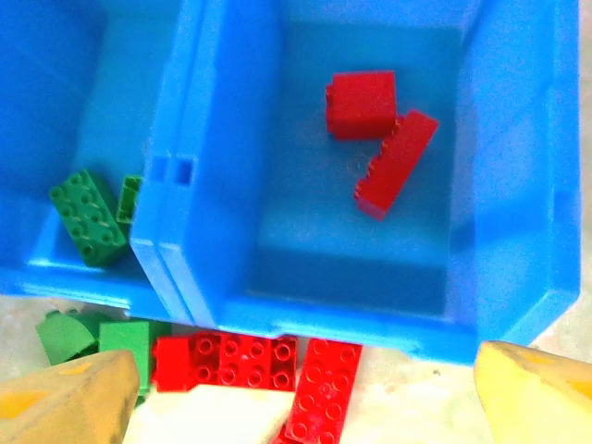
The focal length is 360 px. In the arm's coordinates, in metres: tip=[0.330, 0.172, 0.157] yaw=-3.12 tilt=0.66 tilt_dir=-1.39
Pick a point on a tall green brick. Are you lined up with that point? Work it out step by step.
Tall green brick: at (134, 335)
Where the gripper would land if lowered vertically: (327, 332)
Offset right in the picture: about -0.117 m
Offset up in the picture: about -0.002 m
Picture right, in the arm's axes = (cos(yaw), sin(yaw)) = (cos(-3.12), sin(-3.12)) = (-1.000, -0.022)
Picture up, in the arm's axes = (-sin(yaw), cos(yaw)) = (0.022, -1.000)
Move = offset right * picture right + offset up * picture up = -0.117 * (-1.000, -0.022) + (-0.002) * (0.022, -1.000) = (0.117, 0.005) m
New position = tip + move = (0.330, 0.172) + (0.117, 0.005) = (0.447, 0.177) m
Distance to move = sqrt(0.117^2 + 0.005^2) = 0.117 m
Lined up (within 0.02 m)? 0.117 >= 0.02, so no
